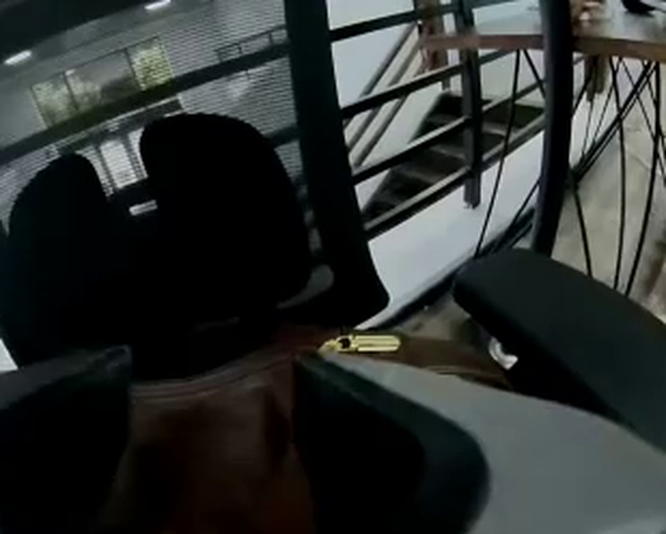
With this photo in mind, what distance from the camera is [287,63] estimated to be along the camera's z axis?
263 millimetres

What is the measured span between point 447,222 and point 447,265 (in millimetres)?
201

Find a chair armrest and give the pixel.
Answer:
(613, 373)

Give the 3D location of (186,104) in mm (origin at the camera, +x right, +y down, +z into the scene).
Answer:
(-126, -148, 248)

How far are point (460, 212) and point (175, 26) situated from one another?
1.138 meters

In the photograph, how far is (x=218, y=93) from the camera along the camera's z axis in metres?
0.254

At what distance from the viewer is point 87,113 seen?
0.706ft

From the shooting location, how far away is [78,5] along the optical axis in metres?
0.173

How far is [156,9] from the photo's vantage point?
204 mm

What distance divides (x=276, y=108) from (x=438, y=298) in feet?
2.763

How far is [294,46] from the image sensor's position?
0.258 meters

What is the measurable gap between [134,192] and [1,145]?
0.512 feet

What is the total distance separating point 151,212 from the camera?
0.272 meters

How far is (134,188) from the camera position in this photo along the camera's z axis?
257 millimetres

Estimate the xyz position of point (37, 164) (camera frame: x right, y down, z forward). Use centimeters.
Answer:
(-27.6, -8.9, 21.1)
